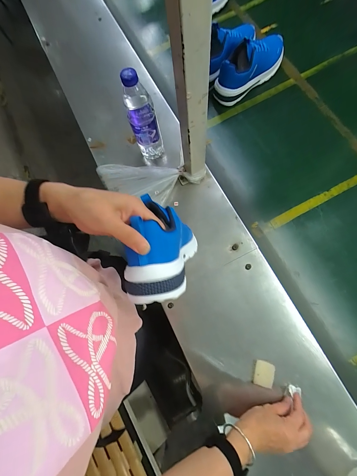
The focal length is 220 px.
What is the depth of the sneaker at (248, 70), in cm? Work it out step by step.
Edge pixels: (216, 100), (281, 35)
True size across the view ≈ 26.4 cm
Size in the image = √((281 − 216)² + (100 − 35)²) = 92 px
Distance from the camera = focal length × true size / size in the image = 220 × 26.4 / 92 = 63.1 cm
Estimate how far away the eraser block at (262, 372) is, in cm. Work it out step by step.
Edge pixels: (266, 361), (262, 386)
True size across the view ≈ 5.4 cm
Size in the image = √((266 − 262)² + (386 − 361)²) = 25 px
Distance from the camera = focal length × true size / size in the image = 220 × 5.4 / 25 = 47.5 cm
